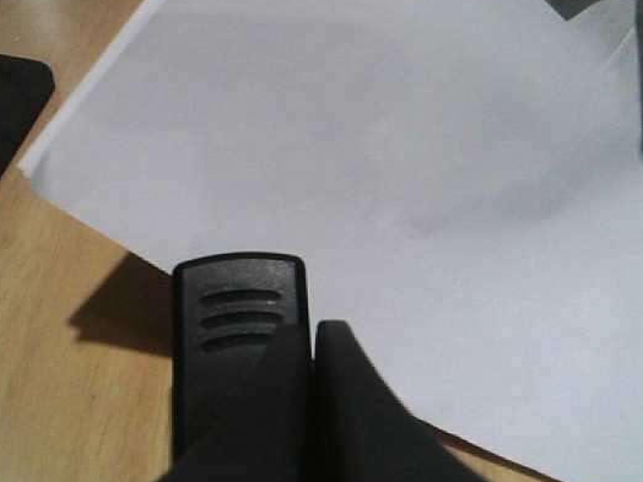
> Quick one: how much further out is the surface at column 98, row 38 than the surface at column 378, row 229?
approx. 10.7 centimeters
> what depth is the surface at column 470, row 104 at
approx. 24.0 centimeters
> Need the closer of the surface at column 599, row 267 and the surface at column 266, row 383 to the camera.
the surface at column 266, row 383
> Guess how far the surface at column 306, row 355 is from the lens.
approx. 10.2 centimeters
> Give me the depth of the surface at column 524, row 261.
approx. 24.0 centimeters
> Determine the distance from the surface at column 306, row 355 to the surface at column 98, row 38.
approx. 30.0 centimeters
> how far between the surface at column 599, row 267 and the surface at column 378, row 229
approx. 9.0 centimeters
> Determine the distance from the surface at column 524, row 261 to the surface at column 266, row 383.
approx. 17.2 centimeters
